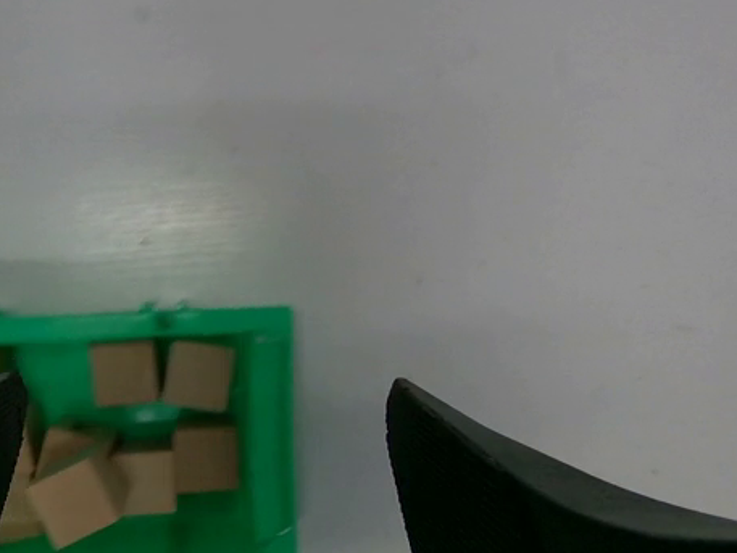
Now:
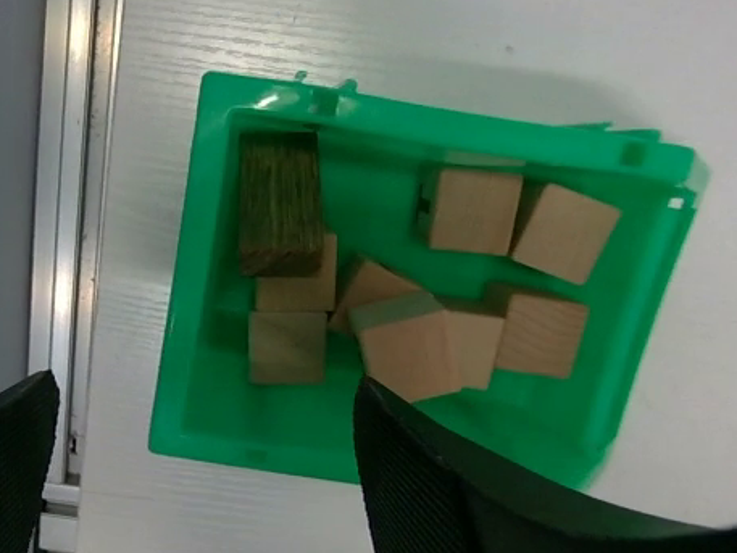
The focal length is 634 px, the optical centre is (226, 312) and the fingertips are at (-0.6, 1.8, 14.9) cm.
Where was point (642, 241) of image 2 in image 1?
[249, 371]
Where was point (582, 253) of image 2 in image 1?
[216, 388]
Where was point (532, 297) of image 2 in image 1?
[189, 429]
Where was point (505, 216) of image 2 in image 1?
[146, 373]
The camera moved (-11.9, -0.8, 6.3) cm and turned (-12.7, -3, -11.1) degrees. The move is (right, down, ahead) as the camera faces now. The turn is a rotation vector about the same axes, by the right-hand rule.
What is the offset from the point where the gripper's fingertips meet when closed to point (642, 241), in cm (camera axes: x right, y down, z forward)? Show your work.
Match in image 1: (249, 371)
Lens distortion: small
Corrected for the turn = (249, 371) rotated by (12.7, 3, 11.1) degrees = (284, 237)
Disparity in x = 284 - 642 = -358 px
Pixels from centre = 284 - 226 = 58 px
Depth = (focal length * move right - pixels from centre * move ahead) / disparity = (634 * (-11.9) - 58 * 6.3) / (-358) = (-7544.6 - 365.4) / (-358) = -7910 / (-358) = 22.1 cm
Right of the camera: about 14.7 cm
Down from the camera: about -2.5 cm
Offset = (right, down, depth) - fingertips = (14.7, -2.5, 22.1) - (-0.6, 1.8, 14.9) = (15.3, -4.3, 7.2) cm
Between the fingers? no
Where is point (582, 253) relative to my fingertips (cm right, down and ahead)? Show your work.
Match in image 1: (216, 388)
Lens distortion: small
Corrected for the turn = (216, 388) rotated by (12.7, 3, 11.1) degrees = (248, 248)
Disparity in x = 248 - 582 = -334 px
Pixels from centre = 248 - 226 = 22 px
Depth = (focal length * move right - pixels from centre * move ahead) / disparity = (634 * (-11.9) - 22 * 6.3) / (-334) = (-7544.6 - 138.6) / (-334) = -7683.2 / (-334) = 23.0 cm
Right of the camera: about 13.1 cm
Down from the camera: about -2.1 cm
Offset = (right, down, depth) - fingertips = (13.1, -2.1, 23.0) - (-0.6, 1.8, 14.9) = (13.7, -3.9, 8.1) cm
Between the fingers? no
